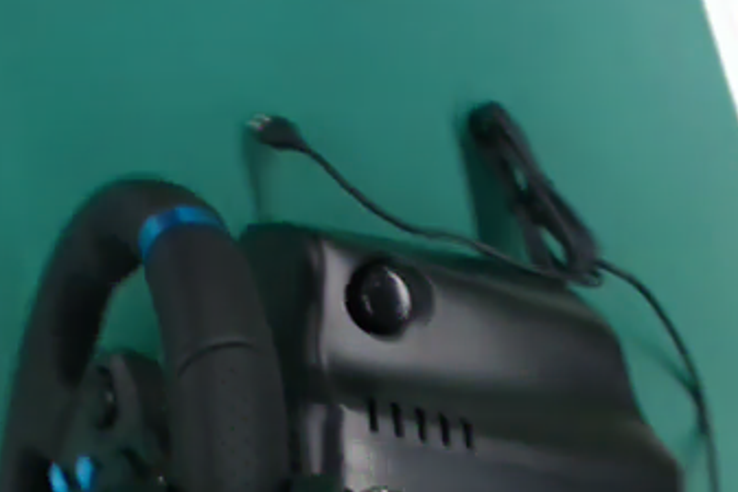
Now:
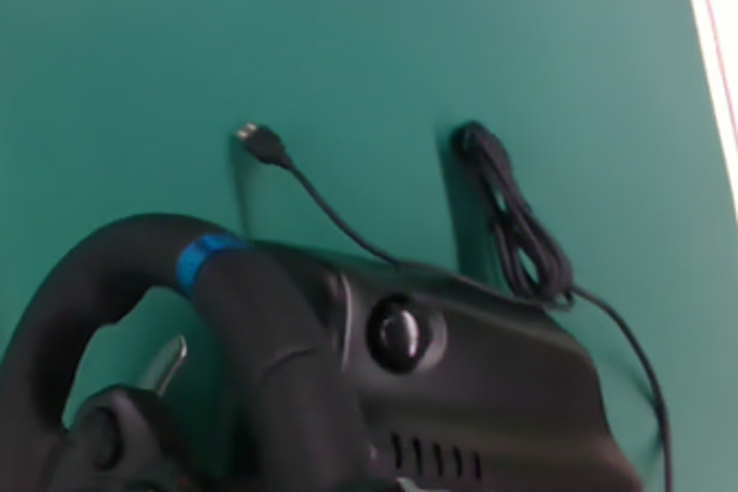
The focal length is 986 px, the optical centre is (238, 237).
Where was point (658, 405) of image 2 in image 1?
[693, 388]
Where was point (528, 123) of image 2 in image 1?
[548, 102]
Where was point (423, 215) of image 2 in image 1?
[443, 198]
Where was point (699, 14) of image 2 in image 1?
out of view
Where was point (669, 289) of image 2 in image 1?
[700, 268]
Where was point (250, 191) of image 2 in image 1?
[265, 176]
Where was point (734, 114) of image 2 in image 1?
out of view
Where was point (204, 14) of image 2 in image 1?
[215, 2]
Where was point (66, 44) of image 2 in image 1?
[76, 36]
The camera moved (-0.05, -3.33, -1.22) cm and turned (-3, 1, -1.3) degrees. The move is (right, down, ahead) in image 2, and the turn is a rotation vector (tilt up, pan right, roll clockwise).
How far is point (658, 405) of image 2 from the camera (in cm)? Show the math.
In image 1: (693, 388)
Lens distortion: small
With the camera's turn undone = (693, 388) rotated by (3, -1, 1.3) degrees = (666, 344)
Disparity in y = 344 - 405 = -61 px
Pixels from centre = 344 - 237 = 107 px
Depth = (focal length * move down - pixels from centre * move ahead) / disparity = (986 * (-3.33) - 107 * (-1.22)) / (-61) = (-3283.38 - (-130.54)) / (-61) = -3152.84 / (-61) = 51.7 cm
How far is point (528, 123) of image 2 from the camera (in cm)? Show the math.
In image 1: (548, 102)
Lens distortion: small
With the camera's turn undone = (548, 102) rotated by (3, -1, 1.3) degrees = (535, 57)
Disparity in y = 57 - 123 = -66 px
Pixels from centre = 57 - 237 = -180 px
Depth = (focal length * move down - pixels from centre * move ahead) / disparity = (986 * (-3.33) - (-180) * (-1.22)) / (-66) = (-3283.38 - 219.6) / (-66) = -3502.98 / (-66) = 53.1 cm
